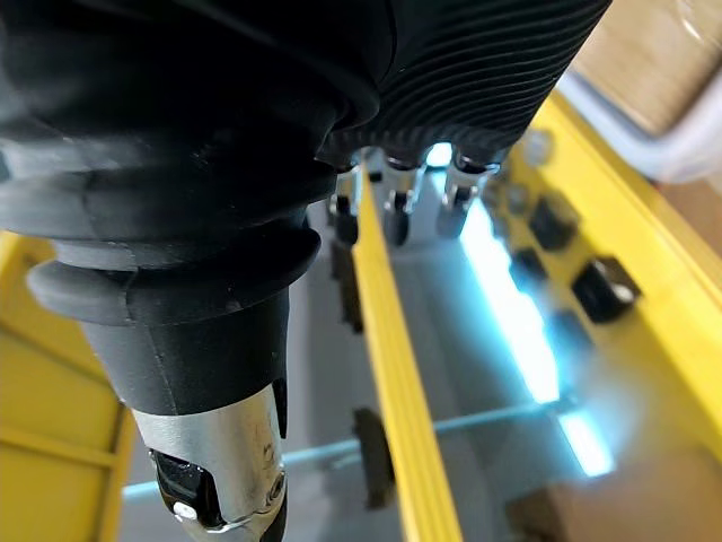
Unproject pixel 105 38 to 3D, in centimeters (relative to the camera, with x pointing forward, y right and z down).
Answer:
(3.8, -2.8, -2.8)

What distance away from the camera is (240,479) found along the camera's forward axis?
87 mm

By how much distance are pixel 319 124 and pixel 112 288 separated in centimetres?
4.5

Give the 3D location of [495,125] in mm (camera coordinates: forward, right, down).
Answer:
(96, 40, -45)

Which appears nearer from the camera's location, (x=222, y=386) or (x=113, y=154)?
(x=113, y=154)

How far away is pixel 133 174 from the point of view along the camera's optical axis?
48 mm

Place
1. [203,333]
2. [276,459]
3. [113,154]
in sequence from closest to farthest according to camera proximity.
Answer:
[113,154]
[203,333]
[276,459]

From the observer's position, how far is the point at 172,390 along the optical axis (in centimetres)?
7.2

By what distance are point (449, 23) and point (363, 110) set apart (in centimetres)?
2.2

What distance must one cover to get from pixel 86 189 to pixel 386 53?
53 mm

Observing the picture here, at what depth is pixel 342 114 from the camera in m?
0.07

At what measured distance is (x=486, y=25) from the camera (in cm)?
6.5

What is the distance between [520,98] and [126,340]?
0.10 meters

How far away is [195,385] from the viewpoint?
72mm

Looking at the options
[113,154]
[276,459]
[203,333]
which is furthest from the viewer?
[276,459]

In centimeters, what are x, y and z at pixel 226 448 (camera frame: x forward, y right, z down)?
(8.2, -3.0, 3.9)

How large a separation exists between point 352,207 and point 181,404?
0.396ft

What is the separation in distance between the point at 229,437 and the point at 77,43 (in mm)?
77

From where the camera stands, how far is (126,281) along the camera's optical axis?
0.06 meters

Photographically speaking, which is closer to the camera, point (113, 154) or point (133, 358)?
point (113, 154)

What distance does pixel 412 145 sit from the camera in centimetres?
9.9

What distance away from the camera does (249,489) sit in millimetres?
90

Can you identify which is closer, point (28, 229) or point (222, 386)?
point (28, 229)
